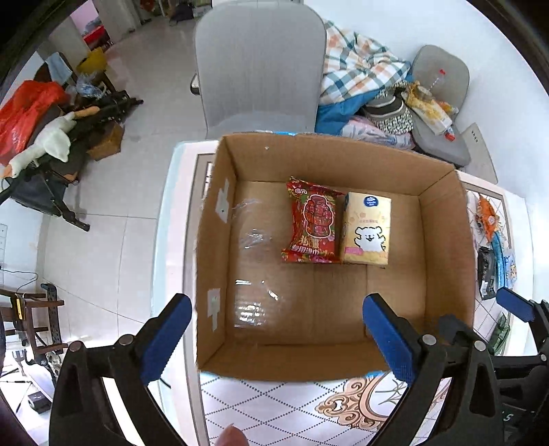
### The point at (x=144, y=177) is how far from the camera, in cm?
Its depth is about 106.2 cm.

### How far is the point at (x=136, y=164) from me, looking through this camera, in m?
Around 1.079 m.

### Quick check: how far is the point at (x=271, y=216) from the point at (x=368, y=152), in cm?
approx 15.5 cm

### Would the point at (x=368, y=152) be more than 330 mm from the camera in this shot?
no

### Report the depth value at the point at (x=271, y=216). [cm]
Approximately 29.2 cm.

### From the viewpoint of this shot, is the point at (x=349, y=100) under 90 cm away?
yes

